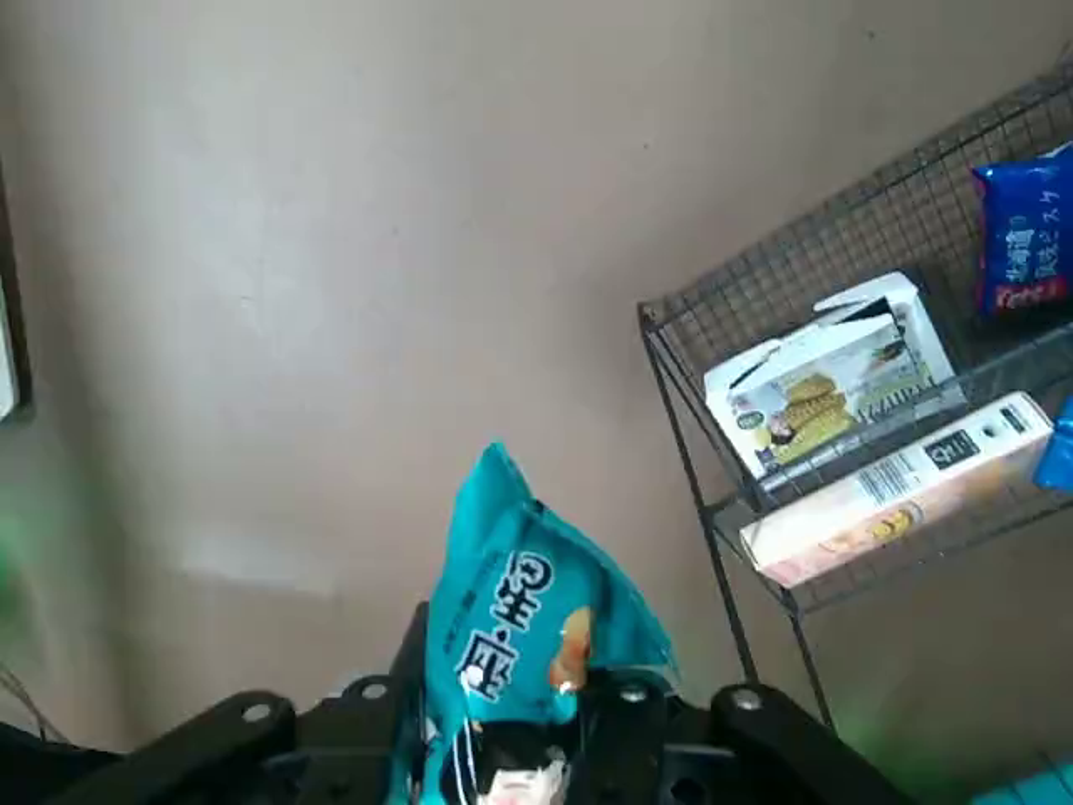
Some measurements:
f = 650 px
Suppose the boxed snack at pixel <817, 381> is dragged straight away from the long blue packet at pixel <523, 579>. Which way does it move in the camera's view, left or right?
right

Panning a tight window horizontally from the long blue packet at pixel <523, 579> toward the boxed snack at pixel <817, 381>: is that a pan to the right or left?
right

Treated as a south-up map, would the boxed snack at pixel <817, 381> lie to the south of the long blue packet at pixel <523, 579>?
yes

